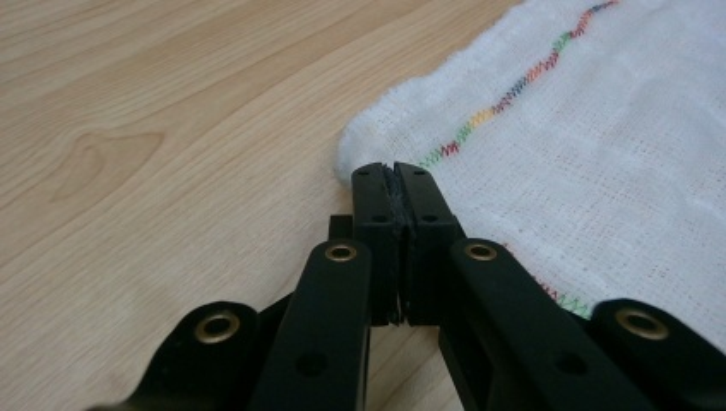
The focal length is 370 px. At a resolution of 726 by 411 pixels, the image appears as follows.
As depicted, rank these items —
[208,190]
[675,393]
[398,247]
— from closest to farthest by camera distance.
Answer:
[675,393], [398,247], [208,190]

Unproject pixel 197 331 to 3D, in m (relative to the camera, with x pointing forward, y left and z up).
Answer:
(0.061, 0.027, -0.021)

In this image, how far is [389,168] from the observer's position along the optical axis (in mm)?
114

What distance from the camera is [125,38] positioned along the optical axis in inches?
5.85

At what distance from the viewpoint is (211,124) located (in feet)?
0.436

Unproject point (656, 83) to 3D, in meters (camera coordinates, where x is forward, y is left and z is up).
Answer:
(0.159, -0.127, 0.053)

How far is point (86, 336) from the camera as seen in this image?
99 mm

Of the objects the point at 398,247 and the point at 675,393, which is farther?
the point at 398,247

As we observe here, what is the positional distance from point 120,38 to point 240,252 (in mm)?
108

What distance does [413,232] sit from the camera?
0.084 metres

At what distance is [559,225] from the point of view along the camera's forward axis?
12.2 centimetres

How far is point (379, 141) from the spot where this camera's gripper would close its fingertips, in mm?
25

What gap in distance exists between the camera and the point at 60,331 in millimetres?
99

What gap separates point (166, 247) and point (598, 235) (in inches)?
5.45

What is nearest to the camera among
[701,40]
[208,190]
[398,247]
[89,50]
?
[398,247]

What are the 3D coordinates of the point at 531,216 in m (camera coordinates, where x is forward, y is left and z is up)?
(0.116, -0.053, -0.003)

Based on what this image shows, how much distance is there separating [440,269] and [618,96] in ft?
0.422

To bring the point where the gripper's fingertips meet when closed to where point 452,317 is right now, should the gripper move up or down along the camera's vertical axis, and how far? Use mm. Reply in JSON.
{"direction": "down", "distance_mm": 22}

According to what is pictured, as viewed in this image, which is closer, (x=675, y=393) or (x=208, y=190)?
(x=675, y=393)

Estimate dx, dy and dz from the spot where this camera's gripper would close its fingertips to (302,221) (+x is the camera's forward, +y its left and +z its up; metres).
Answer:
(0.007, 0.029, -0.003)

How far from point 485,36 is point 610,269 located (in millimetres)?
110

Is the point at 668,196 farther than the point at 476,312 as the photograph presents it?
Yes

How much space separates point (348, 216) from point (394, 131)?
0.039 m

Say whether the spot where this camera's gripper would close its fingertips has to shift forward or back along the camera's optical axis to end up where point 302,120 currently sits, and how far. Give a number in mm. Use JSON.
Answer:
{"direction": "forward", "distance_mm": 25}

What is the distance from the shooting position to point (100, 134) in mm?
128

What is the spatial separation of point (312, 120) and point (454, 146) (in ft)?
0.173

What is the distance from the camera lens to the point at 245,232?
116 mm
